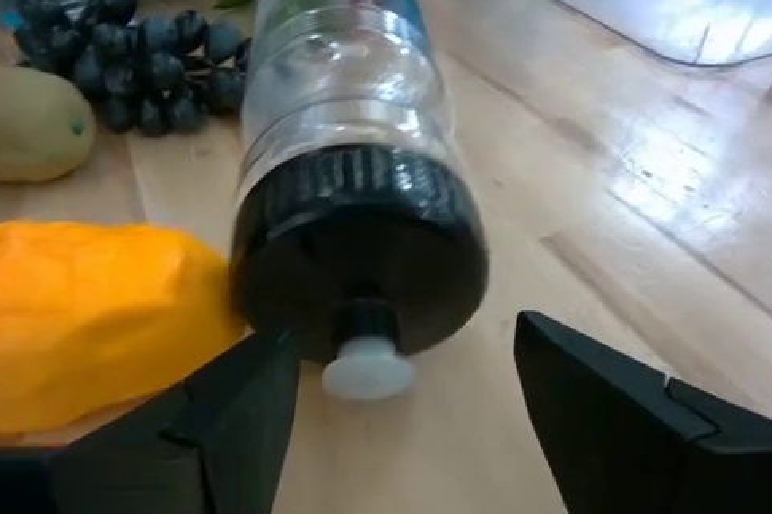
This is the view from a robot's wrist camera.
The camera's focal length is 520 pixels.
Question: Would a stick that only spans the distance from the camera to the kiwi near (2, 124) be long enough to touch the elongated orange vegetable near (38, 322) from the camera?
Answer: yes

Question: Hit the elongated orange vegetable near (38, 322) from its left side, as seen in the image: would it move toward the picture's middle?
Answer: yes

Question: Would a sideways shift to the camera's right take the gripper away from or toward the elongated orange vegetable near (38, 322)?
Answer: away from

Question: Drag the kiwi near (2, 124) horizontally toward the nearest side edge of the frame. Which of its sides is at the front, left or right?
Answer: left

